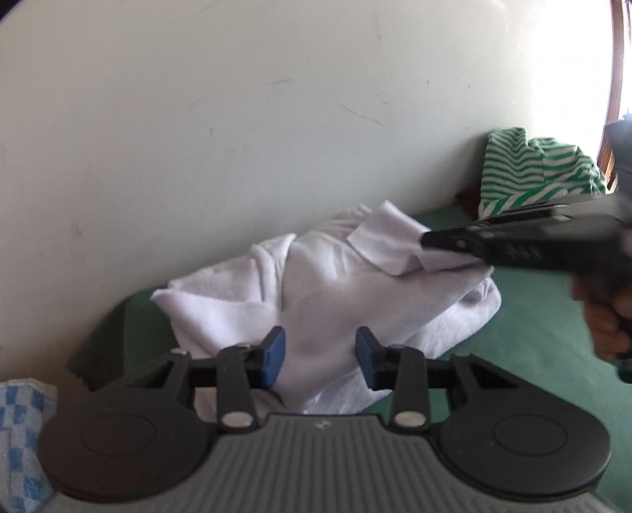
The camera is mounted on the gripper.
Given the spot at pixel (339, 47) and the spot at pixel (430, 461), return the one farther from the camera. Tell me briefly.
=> The spot at pixel (339, 47) lies farther out.
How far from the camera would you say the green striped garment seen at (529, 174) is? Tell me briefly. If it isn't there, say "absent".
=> Roughly 0.341m from the viewpoint.
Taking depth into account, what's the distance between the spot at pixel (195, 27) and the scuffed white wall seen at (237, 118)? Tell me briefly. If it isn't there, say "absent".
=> Around 0.086m.
